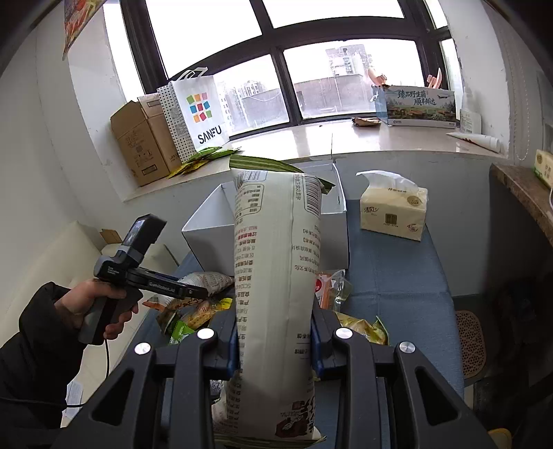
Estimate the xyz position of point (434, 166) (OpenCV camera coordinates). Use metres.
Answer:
(0.401, -0.178, 0.390)

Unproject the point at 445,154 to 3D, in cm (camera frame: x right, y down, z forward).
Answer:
(42.3, -20.7, 36.1)

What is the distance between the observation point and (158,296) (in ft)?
0.982

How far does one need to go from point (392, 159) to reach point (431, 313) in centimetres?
35.8

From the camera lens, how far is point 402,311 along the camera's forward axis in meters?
0.258

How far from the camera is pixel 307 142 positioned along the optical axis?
1.986 ft

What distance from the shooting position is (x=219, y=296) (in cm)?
38.4

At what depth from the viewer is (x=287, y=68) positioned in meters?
0.759

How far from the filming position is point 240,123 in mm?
1022

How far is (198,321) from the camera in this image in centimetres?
30.4

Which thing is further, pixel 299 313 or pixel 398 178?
pixel 398 178

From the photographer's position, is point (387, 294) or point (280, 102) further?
point (280, 102)

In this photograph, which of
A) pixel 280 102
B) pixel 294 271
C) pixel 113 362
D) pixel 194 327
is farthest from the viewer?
pixel 280 102

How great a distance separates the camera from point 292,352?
0.078 meters

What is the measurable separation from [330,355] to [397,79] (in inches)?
44.15

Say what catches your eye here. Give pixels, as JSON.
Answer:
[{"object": "window", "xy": [311, 69]}]

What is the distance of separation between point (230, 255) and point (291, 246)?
0.998 feet

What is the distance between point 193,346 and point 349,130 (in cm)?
76.4
